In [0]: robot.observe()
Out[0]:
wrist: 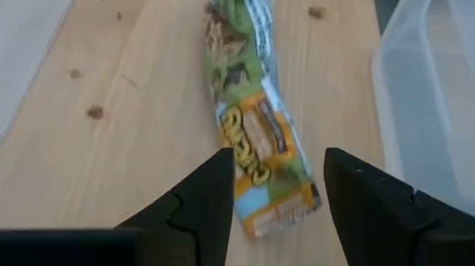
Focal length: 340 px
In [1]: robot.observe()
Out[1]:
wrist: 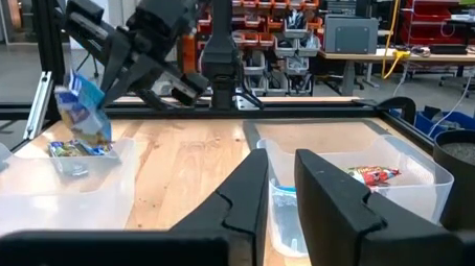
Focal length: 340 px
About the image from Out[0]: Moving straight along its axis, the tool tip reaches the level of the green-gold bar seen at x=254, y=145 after 2 centimeters.
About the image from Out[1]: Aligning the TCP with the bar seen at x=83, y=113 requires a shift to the left.
